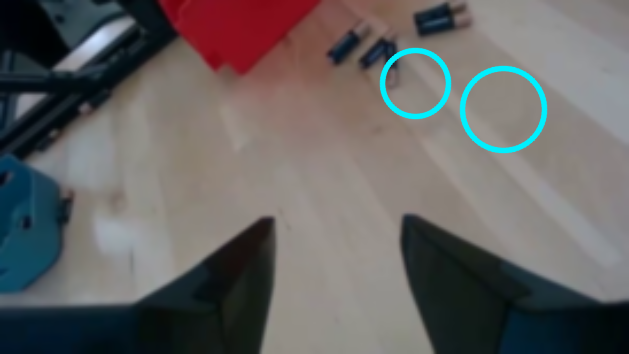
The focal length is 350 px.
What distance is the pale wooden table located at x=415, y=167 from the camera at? 0.256 m
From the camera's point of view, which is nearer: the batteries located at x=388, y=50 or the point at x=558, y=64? the point at x=558, y=64
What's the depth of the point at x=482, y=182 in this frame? 0.232 m
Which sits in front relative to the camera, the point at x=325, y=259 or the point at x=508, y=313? the point at x=508, y=313
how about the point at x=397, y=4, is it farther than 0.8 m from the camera no
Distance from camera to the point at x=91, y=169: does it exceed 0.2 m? yes
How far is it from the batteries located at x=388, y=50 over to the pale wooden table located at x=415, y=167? 0.114 m
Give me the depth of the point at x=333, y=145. 0.295 m
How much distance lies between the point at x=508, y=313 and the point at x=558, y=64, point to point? 0.250 m
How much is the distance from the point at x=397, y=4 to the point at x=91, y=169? 0.411 m
